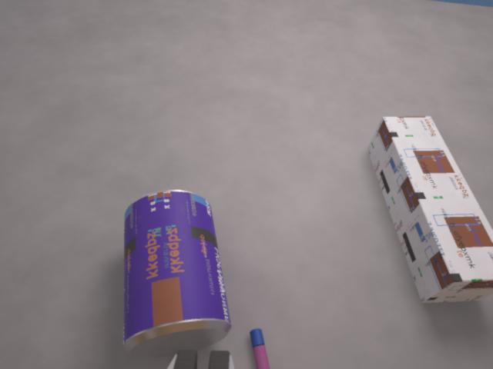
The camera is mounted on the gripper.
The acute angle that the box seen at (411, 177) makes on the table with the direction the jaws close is 86 degrees.
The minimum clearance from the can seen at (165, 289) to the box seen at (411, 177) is 169 mm.
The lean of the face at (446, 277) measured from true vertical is 0 degrees.
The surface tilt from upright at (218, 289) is 30 degrees.
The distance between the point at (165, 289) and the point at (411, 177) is 238 mm.
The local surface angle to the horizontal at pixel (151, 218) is 15 degrees.
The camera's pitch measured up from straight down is 36 degrees.
